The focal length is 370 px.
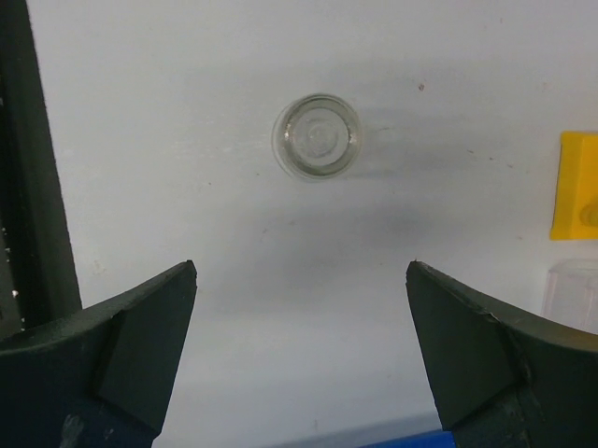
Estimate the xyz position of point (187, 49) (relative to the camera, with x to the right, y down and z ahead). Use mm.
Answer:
(-75, -114, 235)

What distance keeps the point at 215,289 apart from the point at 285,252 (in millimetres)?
58

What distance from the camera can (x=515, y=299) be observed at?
0.280 m

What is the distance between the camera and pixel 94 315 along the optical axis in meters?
0.089

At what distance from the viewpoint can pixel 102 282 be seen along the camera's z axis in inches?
10.26

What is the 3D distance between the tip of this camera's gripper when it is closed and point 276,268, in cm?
11.8

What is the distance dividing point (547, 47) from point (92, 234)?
33.9 cm

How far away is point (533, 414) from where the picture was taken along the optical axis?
0.069m

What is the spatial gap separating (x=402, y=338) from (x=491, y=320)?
8.24 inches

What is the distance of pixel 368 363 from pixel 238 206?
0.513 feet

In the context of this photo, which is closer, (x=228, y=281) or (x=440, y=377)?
(x=440, y=377)

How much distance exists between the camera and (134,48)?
0.233m

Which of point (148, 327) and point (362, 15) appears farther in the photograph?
point (362, 15)

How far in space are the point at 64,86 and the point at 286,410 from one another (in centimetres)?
28.1

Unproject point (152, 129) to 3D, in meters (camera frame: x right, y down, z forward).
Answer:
(-0.101, -0.065, 0.243)

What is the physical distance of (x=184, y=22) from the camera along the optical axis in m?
0.231

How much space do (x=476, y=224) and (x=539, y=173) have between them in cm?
5.8

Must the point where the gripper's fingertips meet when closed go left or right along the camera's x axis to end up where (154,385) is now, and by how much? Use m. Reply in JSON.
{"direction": "left", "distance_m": 0.043}

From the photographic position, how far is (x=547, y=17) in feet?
0.796

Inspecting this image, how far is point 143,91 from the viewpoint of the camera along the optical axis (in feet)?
0.780

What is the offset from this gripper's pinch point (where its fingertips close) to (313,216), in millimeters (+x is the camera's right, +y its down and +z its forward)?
(8, -24, 110)

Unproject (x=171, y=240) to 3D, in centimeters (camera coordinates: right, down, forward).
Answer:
(-9.3, 1.0, 25.7)

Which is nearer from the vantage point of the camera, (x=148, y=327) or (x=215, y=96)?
(x=148, y=327)

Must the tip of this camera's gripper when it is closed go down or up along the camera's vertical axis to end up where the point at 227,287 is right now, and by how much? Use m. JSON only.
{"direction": "down", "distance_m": 0.028}

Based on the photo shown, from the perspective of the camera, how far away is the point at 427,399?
0.292 meters
